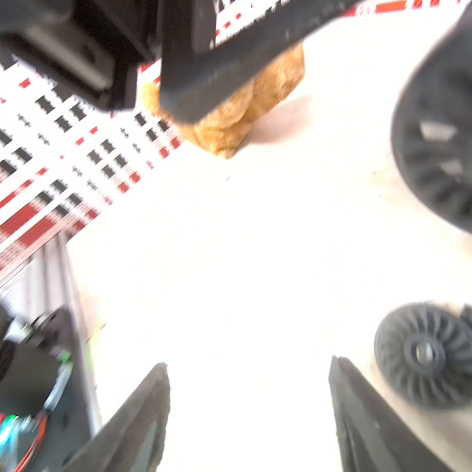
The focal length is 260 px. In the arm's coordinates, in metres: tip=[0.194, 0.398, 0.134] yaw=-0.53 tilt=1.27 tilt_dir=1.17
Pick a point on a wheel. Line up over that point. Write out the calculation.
Wheel: pixel (428, 353)
Where the gripper would land: (320, 444)
Offset right in the picture ≈ 0.079 m
Offset up in the picture ≈ 0.037 m
Picture right, in the arm's axes = (cos(yaw), sin(yaw)) = (cos(-0.53), sin(-0.53)) = (0.863, -0.506)
Picture up, in the arm's axes = (-sin(yaw), cos(yaw)) = (0.506, 0.863)
Move = offset right × picture right + offset up × picture up = 0.079 × (0.863, -0.506) + 0.037 × (0.506, 0.863) = (0.087, -0.008) m
Goal = tip + move = (0.194, 0.398) + (0.087, -0.008) = (0.281, 0.390) m
Length of the move = √(0.087² + (-0.008)²) = 0.087 m
Lined up to begin with (within 0.02 m)? 0.087 ≥ 0.02, so no
